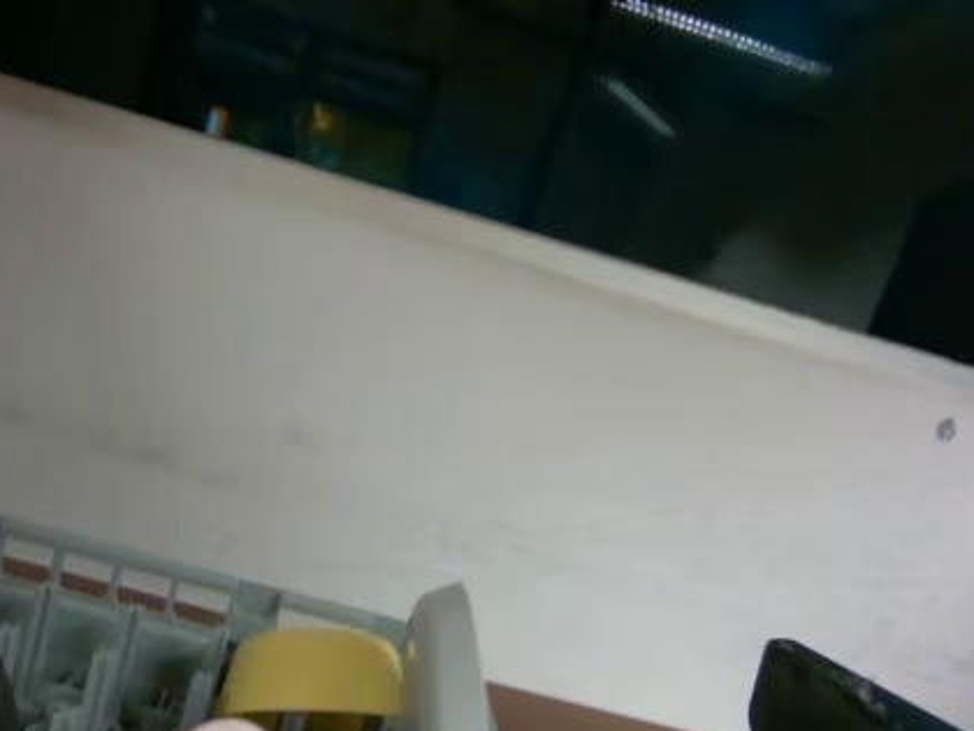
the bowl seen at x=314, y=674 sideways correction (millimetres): left: 41
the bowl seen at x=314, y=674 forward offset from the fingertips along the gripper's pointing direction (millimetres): 241
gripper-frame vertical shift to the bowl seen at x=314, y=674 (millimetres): down: 237
